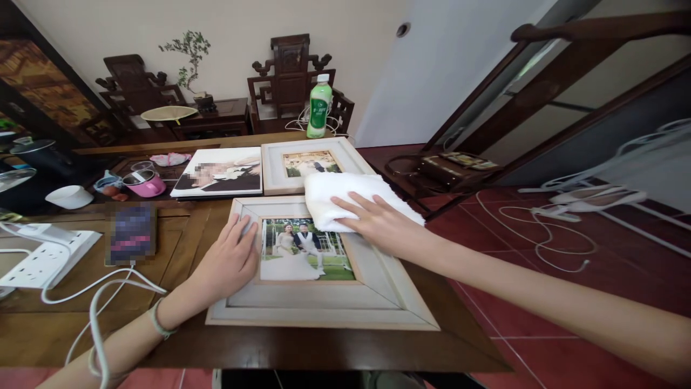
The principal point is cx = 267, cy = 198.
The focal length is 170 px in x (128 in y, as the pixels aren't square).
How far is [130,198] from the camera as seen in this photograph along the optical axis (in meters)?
0.524

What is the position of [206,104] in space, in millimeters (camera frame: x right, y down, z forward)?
(-366, -754, 1043)

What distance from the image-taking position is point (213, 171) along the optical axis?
1.434 feet

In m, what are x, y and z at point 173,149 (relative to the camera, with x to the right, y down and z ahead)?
(-0.381, -0.265, 0.708)

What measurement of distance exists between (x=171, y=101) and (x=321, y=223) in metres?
1.597

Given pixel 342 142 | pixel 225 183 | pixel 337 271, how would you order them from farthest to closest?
pixel 342 142 → pixel 225 183 → pixel 337 271

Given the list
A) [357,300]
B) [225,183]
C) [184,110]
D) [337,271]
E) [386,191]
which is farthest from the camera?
[184,110]

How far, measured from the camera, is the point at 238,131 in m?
1.073

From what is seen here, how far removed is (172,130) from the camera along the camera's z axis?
1034 mm

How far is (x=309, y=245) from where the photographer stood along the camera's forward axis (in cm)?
28.7

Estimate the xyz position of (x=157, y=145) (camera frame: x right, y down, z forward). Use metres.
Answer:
(-0.456, -0.292, 0.720)

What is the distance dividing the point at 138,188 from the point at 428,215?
155.3 centimetres

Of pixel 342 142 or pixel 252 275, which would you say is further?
pixel 342 142

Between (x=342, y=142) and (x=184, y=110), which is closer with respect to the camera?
(x=342, y=142)

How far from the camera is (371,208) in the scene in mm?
268

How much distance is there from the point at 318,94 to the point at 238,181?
16.20 inches

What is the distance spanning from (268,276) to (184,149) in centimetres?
68.8

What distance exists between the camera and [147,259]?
313mm

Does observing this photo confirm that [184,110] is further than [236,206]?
Yes

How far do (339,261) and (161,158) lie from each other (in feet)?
2.295

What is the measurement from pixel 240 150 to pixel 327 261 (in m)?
0.435

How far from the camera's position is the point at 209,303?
0.671 feet

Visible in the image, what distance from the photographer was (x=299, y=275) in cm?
25.1
